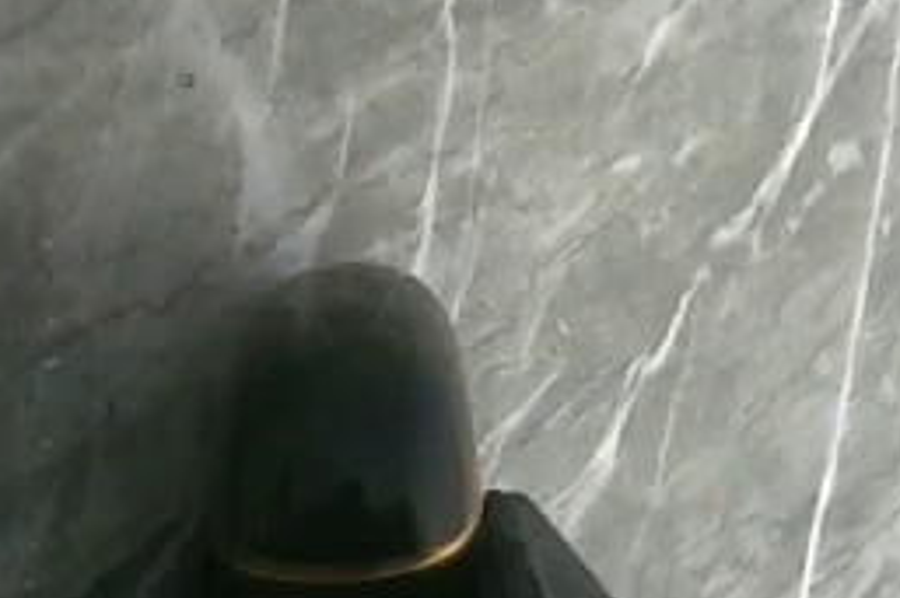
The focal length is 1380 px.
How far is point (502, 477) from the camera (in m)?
0.182
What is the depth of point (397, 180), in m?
0.161
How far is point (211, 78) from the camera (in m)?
0.142
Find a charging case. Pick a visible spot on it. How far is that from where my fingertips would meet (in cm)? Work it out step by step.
Where the fingertips would meet: at (357, 518), depth ≈ 14.9 cm
Charging case: at (341, 522), depth ≈ 11.1 cm
Ahead = object depth − fingertip depth = 11.1 − 14.9 = -3.8 cm
Right of the fingertips ≈ 0.0 cm
Down from the fingertips ≈ -0.4 cm
Straight-line distance = √(ahead² + right² + down²) = √((-3.8)² + 0.0² + (-0.4)²) = 3.8 cm
